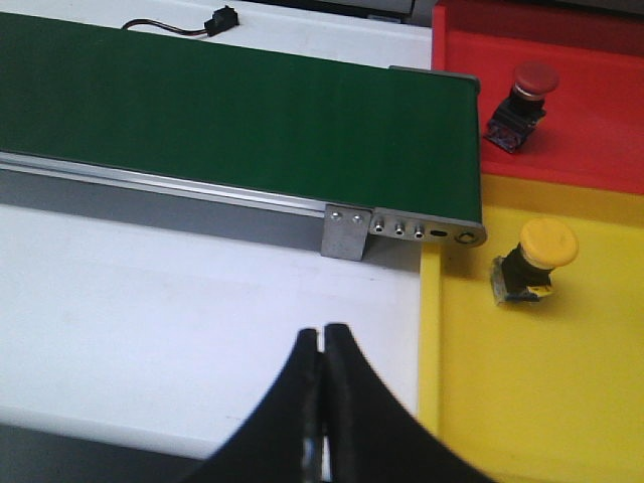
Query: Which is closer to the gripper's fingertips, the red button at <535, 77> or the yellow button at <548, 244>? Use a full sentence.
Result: Of the red button at <535, 77> and the yellow button at <548, 244>, the one the claw is nearest to is the yellow button.
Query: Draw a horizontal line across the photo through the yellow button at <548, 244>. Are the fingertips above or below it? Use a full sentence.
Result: In the photo, the fingertips are below the yellow button at <548, 244>.
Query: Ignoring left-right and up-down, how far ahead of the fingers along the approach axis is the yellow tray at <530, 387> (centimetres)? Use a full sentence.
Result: The forward distance from the fingertips along the gripper's axis to the yellow tray is 19.2 cm.
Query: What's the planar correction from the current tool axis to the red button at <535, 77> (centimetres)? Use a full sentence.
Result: It's 17.6 cm to the right and 4.3 cm up in the gripper's frame.
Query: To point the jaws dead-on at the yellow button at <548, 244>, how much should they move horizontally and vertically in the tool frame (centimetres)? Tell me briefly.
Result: Shift 14.7 cm to the right and 5.3 cm down.
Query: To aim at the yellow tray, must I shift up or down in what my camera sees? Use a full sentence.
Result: In the camera picture, the vertical way to aim at the yellow tray is down.
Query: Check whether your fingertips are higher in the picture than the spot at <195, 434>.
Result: Yes.
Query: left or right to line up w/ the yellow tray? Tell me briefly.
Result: The yellow tray lies to the gripper's right.
